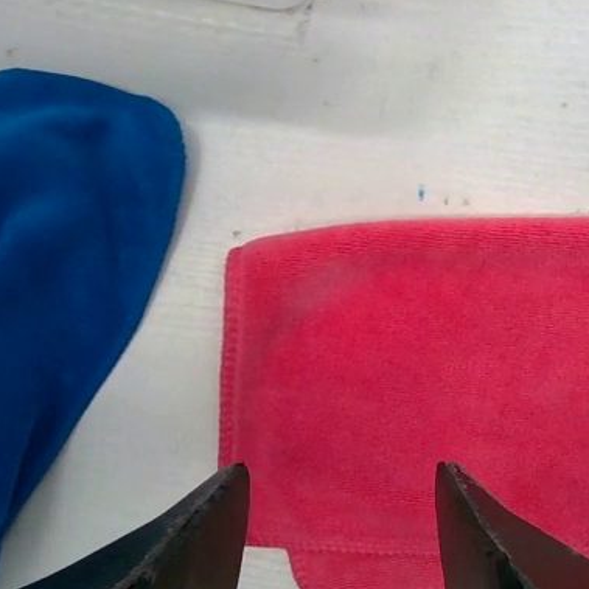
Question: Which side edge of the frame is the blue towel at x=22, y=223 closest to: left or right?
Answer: left

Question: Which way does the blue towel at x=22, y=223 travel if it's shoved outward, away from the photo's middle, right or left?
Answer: left

